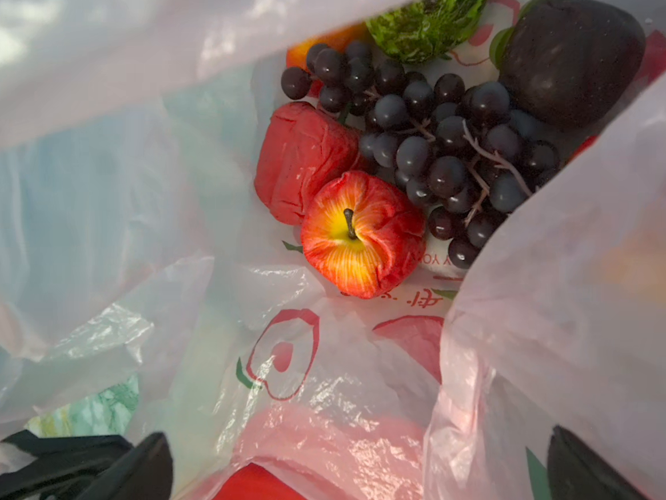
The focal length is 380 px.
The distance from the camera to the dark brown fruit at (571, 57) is sixteen centimetres.
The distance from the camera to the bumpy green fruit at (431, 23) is twenty-one centimetres.
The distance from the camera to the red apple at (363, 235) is twenty centimetres.
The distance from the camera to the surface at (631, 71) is sixteen centimetres.
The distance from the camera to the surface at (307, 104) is twenty-four centimetres.
